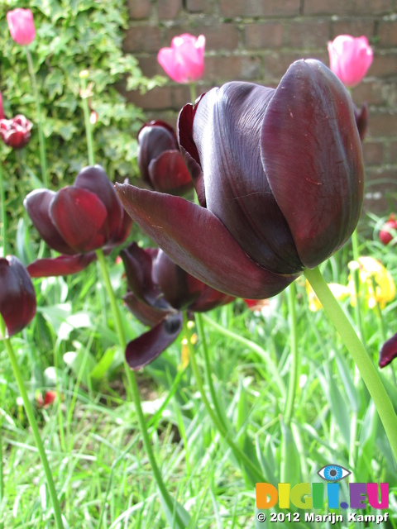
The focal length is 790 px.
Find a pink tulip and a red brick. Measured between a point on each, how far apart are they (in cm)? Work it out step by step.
Pink tulip: pixel (350, 59), depth ~ 102.3 cm
Red brick: pixel (212, 35), depth ~ 189.2 cm
Offset across the image ~ 32.4 cm
Depth offset = 189.2 - 102.3 = 86.9 cm
Straight-line distance = sqrt(offset across the image**2 + depth offset**2) = sqrt(32.4**2 + 86.9**2) = 92.7 cm
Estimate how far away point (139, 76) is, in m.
1.875
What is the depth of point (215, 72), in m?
1.924
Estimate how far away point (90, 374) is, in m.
1.213
